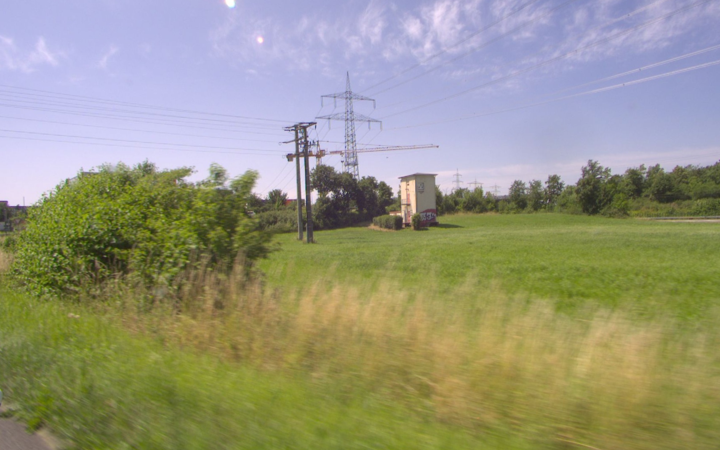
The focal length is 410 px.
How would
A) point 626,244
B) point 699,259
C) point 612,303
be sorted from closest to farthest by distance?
point 612,303
point 699,259
point 626,244

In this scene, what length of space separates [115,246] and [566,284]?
14.8m

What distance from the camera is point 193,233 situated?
290 inches

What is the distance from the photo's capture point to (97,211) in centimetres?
846

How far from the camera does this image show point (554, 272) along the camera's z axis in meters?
18.2

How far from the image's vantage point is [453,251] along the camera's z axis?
30146mm

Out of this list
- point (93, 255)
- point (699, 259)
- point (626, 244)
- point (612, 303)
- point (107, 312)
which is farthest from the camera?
point (626, 244)

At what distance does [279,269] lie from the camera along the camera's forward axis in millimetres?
22218

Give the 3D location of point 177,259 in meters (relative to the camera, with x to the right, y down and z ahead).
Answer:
(-3.26, 0.60, 7.46)

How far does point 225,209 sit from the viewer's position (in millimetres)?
7559

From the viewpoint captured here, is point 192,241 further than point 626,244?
No

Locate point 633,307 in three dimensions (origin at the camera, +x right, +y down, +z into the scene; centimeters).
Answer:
(797, 232, 1185)

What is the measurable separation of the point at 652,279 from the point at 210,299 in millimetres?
16942

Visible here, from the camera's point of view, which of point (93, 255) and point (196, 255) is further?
point (93, 255)

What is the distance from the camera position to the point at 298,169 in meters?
62.6

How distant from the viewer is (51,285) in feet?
30.1

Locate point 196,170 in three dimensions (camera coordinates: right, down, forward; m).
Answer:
(-4.35, -1.39, 11.15)

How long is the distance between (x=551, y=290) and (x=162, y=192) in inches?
503

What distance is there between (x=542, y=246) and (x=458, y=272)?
16.3 m

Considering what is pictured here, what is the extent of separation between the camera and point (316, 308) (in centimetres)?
1358

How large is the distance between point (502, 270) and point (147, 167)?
1569 cm

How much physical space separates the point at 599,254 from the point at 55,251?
27.9 metres

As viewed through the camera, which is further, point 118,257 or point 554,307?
point 554,307
